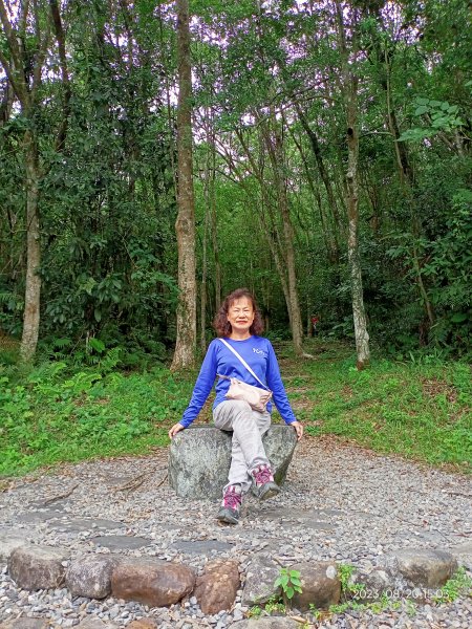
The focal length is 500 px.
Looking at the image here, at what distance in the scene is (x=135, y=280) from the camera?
32.8 ft

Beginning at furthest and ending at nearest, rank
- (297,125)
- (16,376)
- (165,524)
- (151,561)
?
(297,125)
(16,376)
(165,524)
(151,561)

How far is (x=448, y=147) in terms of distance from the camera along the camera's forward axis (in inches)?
481

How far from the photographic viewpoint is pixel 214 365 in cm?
385

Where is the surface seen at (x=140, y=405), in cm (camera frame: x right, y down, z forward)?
(-140, 132, 732)

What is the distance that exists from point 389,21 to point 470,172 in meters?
3.23

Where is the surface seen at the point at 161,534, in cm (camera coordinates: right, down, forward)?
(-47, 139, 318)

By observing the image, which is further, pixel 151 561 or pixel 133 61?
pixel 133 61

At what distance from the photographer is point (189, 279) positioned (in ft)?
32.2

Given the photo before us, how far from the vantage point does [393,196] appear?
38.2 ft

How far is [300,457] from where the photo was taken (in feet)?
18.3

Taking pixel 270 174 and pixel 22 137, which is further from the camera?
pixel 270 174

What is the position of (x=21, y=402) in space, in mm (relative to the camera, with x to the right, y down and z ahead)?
(-2991, 1221, 7020)

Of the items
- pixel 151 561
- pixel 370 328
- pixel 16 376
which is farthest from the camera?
pixel 370 328

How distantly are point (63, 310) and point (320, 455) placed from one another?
225 inches

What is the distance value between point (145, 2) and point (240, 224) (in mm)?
10451

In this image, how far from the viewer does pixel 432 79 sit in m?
9.11

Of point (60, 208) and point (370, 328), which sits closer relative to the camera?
point (60, 208)

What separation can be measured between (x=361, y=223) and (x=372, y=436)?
28.0 ft

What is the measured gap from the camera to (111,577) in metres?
2.67

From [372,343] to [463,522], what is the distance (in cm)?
792

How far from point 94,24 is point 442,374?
9.05 m

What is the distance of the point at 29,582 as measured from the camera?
2777mm
